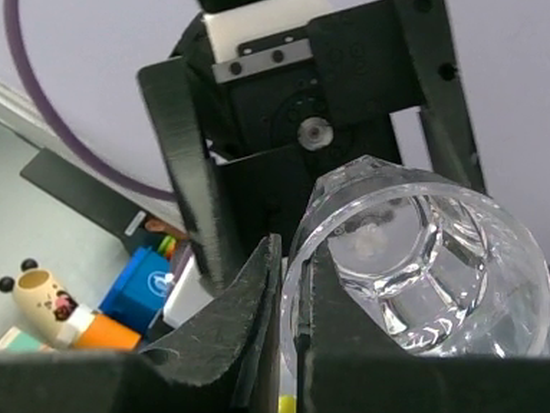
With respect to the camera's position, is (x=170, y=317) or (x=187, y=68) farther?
(x=170, y=317)

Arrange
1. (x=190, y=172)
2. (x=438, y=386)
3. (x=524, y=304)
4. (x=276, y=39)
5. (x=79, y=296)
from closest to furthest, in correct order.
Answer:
(x=438, y=386), (x=524, y=304), (x=190, y=172), (x=276, y=39), (x=79, y=296)

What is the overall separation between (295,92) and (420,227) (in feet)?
0.35

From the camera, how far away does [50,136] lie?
0.86 meters

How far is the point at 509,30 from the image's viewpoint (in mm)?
594

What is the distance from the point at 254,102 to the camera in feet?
0.88

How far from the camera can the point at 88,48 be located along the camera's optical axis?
0.77 m

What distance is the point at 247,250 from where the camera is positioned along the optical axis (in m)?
0.26

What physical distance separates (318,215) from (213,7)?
142mm

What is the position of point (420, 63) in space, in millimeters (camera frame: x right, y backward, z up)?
(59, -222, 58)

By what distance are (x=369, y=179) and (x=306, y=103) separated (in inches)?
4.02

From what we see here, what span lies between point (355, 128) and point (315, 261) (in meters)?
0.15

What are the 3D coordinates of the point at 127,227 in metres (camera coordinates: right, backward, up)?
(-0.252, -0.991, -0.035)

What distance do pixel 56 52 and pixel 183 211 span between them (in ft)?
2.19

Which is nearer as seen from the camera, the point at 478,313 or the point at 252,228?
the point at 478,313

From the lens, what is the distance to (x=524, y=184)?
69.4 centimetres

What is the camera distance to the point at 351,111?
0.25 m

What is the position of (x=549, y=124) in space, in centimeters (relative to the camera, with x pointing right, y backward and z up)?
(32.4, -63.9, 9.7)

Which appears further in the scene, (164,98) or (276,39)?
(276,39)

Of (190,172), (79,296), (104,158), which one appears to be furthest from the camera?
(79,296)

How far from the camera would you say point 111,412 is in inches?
1.30

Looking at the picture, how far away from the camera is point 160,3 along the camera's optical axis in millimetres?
703

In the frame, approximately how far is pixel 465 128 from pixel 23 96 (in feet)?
2.64
